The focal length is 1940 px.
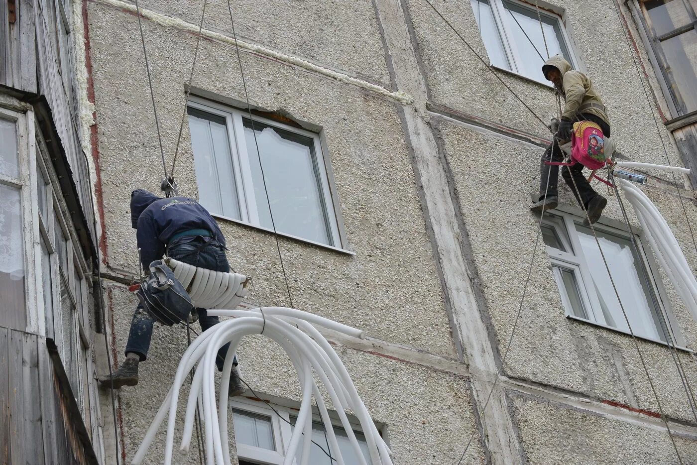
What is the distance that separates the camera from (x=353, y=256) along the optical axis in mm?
14472

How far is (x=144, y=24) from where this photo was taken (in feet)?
50.1

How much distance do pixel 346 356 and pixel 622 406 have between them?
2.83 meters

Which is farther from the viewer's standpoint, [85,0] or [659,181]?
[659,181]

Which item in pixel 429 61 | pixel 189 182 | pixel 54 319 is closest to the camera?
pixel 54 319

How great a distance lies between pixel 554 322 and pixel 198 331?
387cm

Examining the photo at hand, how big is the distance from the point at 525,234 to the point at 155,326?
16.3 feet

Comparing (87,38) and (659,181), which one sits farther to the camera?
(659,181)

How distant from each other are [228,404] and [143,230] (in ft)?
4.08

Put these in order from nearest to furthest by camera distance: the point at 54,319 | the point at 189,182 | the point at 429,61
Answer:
the point at 54,319 → the point at 189,182 → the point at 429,61

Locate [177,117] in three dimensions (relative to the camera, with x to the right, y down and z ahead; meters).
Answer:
(-1.27, -0.86, 14.42)

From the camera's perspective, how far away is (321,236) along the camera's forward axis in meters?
15.0

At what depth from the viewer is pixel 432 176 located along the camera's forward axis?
53.2 feet

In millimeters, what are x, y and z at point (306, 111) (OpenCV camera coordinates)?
(-343, -989, 15801)

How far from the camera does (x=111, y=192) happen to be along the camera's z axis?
13.1m

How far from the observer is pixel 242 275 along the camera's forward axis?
40.4 ft

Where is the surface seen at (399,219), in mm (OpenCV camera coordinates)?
(404, -101, 15336)

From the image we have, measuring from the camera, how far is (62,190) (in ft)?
36.5

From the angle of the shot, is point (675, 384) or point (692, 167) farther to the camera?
point (692, 167)

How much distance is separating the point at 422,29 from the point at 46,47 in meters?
7.04

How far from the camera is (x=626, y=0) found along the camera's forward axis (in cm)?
2238

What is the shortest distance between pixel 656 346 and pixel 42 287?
7.93m

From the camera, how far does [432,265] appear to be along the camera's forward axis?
594 inches
